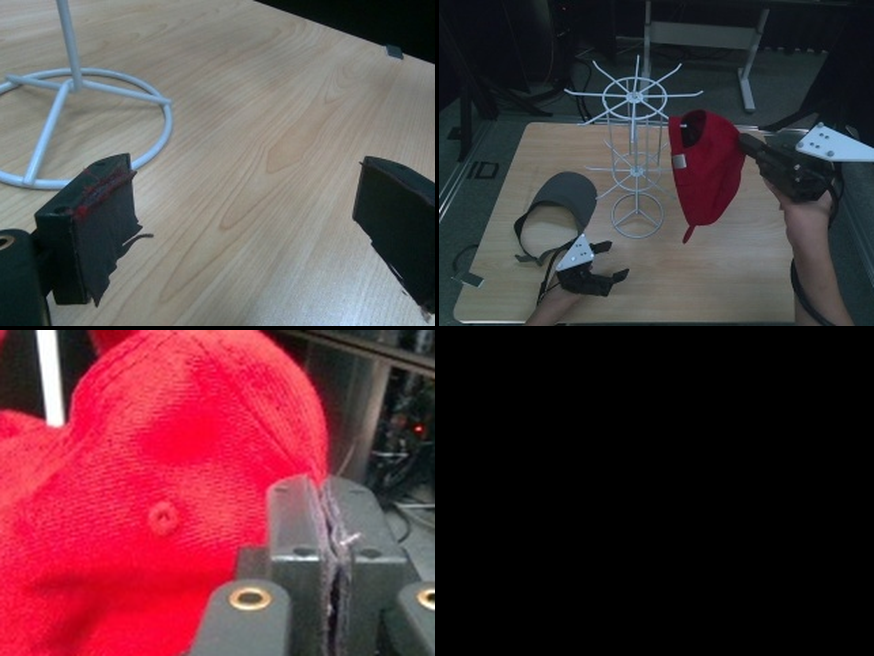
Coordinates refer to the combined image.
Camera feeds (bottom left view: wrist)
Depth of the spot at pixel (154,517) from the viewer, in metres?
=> around 0.116 m
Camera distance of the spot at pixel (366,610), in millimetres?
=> around 78 mm
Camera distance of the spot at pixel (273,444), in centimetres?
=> around 12.0 cm
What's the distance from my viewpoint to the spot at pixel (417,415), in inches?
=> around 79.7 in
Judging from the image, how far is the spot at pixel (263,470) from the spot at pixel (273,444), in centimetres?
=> around 0.6 cm
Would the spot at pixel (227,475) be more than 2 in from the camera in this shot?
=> yep
